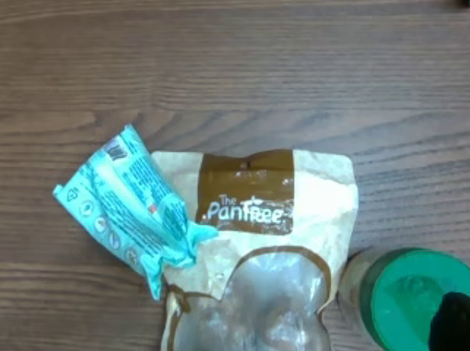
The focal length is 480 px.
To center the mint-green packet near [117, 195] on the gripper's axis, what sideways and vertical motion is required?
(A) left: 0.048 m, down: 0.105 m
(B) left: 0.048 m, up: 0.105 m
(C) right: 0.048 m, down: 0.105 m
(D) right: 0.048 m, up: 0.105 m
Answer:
(A)
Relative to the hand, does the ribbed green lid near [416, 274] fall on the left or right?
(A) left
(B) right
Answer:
(B)
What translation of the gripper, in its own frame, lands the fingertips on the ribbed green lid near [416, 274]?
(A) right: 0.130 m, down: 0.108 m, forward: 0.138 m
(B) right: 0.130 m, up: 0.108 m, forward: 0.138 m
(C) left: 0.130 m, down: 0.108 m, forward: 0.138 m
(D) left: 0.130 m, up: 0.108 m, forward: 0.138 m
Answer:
(A)
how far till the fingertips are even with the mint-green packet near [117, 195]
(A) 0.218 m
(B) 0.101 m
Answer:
(A)
